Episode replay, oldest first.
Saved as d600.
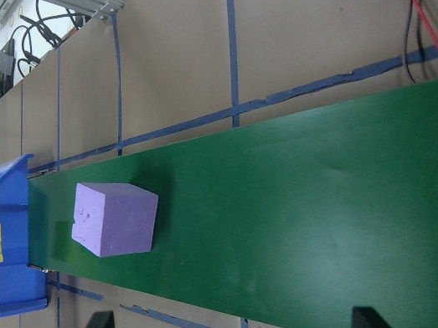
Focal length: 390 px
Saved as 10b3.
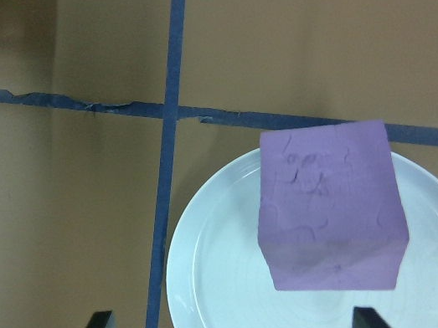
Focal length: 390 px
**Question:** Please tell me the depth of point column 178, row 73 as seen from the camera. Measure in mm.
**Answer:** 260 millimeters

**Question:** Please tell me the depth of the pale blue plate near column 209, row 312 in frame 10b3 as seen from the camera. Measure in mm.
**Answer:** 256 millimeters

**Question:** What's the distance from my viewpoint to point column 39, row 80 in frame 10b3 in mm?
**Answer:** 289 millimeters

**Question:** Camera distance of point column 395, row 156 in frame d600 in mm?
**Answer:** 223 millimeters

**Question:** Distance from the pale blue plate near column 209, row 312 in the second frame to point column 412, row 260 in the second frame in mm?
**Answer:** 130 millimeters

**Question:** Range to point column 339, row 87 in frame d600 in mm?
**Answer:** 328 millimeters

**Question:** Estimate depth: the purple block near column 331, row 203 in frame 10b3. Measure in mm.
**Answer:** 170 millimeters

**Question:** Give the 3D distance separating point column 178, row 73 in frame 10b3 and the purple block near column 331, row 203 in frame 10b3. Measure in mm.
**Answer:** 141 millimeters

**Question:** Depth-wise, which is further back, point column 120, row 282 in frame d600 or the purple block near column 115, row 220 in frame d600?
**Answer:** point column 120, row 282 in frame d600

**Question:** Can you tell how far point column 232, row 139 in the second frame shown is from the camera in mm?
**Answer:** 254 millimeters

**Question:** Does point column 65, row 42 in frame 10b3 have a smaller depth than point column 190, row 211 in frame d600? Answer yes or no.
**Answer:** yes

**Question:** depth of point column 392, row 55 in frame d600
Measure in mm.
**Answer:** 298 millimeters

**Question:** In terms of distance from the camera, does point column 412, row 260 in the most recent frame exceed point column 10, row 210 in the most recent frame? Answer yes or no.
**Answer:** no

